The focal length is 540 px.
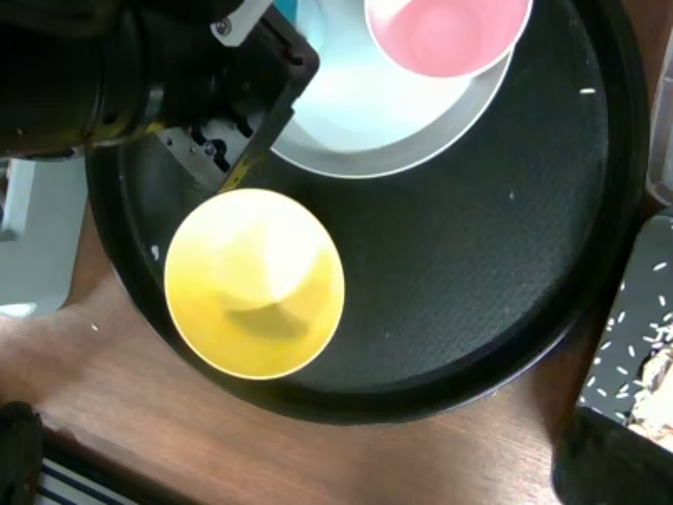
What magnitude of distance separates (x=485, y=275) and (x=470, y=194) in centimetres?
5.2

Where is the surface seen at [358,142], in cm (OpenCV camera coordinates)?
(1.4, -7.3, 36.1)

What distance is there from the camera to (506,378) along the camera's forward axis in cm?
34.3

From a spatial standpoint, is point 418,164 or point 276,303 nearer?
point 418,164

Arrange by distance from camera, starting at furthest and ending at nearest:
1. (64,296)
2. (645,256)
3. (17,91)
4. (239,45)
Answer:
(64,296)
(645,256)
(239,45)
(17,91)

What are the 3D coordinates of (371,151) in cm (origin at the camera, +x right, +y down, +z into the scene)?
(2.3, -6.7, 35.9)

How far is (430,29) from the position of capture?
1.094 ft

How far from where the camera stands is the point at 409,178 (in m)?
0.359

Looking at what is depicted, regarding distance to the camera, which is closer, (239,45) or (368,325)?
(239,45)

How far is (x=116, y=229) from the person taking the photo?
1.308 feet

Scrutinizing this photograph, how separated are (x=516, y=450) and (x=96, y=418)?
325 mm

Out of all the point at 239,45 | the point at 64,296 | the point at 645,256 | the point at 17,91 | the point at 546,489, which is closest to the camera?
the point at 17,91

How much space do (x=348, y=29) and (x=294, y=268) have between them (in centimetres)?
16.4

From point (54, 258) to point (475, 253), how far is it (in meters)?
0.300

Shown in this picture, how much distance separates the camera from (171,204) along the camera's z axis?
39.8 centimetres

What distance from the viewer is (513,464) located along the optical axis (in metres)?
0.372

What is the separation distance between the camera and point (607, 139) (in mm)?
332

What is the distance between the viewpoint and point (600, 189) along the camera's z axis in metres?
0.336

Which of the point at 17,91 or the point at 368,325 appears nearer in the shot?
the point at 17,91

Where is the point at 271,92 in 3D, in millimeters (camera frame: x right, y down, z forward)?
(-24, -58, 194)

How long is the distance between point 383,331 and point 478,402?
0.253 feet

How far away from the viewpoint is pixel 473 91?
34.1 cm

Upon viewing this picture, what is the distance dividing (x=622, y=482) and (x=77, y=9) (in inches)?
5.36
